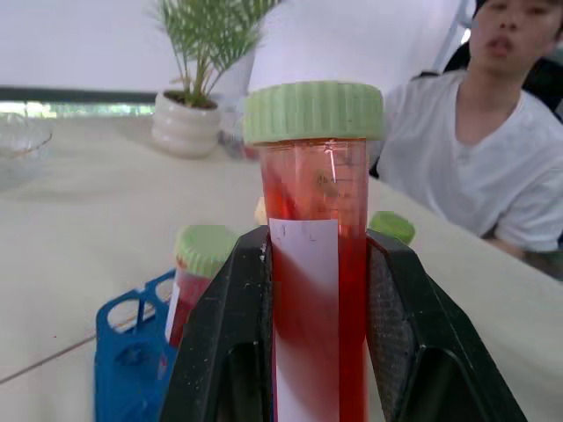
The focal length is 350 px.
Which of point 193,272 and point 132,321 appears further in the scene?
point 132,321

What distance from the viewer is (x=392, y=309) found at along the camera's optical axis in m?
0.07

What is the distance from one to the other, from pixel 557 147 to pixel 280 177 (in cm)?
82.7

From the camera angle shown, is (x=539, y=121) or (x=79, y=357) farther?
(x=539, y=121)

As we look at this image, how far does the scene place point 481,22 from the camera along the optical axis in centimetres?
70.0

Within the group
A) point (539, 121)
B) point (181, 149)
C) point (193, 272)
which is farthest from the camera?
point (539, 121)

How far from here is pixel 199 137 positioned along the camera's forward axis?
51.3cm

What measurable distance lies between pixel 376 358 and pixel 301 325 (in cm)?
1.8

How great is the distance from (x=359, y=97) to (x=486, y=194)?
809mm

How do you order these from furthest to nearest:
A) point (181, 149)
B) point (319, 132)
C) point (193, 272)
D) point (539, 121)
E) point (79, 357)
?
point (539, 121), point (181, 149), point (79, 357), point (193, 272), point (319, 132)

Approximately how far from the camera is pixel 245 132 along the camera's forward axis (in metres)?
0.08

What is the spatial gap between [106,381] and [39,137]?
1.086ft

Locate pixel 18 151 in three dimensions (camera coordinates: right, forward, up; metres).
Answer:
(-0.288, 0.374, 0.068)

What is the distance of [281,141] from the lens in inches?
3.01

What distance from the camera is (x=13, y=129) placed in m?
0.40

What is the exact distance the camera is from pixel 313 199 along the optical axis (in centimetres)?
7.9

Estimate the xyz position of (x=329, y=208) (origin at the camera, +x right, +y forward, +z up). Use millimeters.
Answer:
(11, 78, 1)

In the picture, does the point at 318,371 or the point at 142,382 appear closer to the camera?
the point at 318,371

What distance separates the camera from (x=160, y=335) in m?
0.22

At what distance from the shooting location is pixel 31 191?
14.36 inches

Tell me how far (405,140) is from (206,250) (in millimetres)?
780

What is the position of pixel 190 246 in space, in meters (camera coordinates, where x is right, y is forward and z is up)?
(-0.047, 0.180, -0.018)

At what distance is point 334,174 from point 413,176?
33.05 inches
